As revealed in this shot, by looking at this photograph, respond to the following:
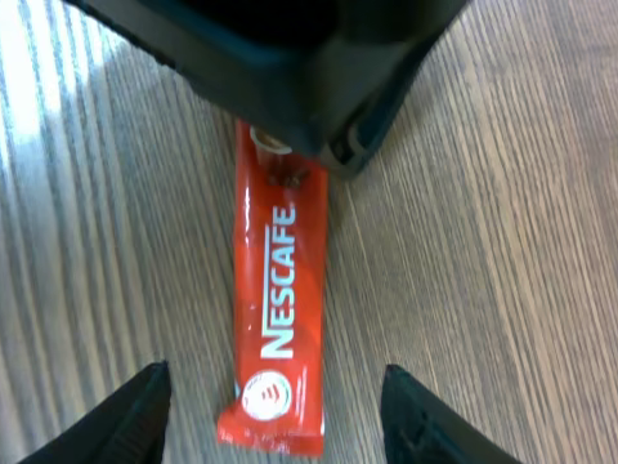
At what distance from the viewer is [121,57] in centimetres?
13.4

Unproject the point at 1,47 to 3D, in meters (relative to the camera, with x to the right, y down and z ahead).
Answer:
(-0.099, -0.060, 0.126)

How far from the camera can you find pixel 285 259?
0.432ft

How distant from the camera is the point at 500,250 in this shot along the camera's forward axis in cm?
16.1

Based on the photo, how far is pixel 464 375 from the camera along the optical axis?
15.5 cm

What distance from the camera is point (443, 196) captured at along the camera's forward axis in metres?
0.157

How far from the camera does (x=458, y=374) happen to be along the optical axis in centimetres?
15.5

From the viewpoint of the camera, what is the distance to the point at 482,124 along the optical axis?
163 millimetres

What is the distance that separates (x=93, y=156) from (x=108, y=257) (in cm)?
3.3

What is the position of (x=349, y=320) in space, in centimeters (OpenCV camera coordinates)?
(1.4, 3.1, 14.6)

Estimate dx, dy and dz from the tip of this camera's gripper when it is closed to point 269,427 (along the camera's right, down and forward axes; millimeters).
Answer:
(-4, 26, 34)

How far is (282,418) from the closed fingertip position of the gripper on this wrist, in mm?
42

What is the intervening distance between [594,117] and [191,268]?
0.168 m

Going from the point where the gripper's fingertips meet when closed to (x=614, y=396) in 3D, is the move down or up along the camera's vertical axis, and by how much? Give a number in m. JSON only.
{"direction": "down", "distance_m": 0.028}

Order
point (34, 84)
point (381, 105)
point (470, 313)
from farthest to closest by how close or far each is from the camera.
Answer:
1. point (470, 313)
2. point (34, 84)
3. point (381, 105)

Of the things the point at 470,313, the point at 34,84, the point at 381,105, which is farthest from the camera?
the point at 470,313

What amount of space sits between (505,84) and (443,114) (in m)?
0.030

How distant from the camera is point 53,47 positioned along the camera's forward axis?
12.9 cm

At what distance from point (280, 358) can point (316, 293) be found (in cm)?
2.3

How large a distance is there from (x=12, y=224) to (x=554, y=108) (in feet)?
0.658

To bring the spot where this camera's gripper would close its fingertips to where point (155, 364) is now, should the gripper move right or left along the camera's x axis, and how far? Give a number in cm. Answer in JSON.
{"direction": "left", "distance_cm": 2.5}

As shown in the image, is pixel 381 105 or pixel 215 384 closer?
pixel 381 105

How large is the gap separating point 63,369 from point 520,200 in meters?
0.171

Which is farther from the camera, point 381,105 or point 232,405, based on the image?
point 232,405

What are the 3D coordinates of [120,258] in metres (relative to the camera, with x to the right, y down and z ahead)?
(-0.061, 0.009, 0.130)

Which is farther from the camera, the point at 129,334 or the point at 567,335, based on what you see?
the point at 567,335

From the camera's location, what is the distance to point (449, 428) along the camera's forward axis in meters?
0.066
